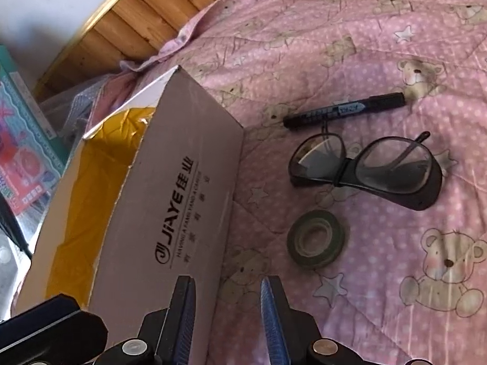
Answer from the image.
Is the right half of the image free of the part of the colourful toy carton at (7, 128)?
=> Yes
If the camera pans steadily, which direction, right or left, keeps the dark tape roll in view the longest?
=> Right
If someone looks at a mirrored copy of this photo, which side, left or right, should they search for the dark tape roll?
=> Left
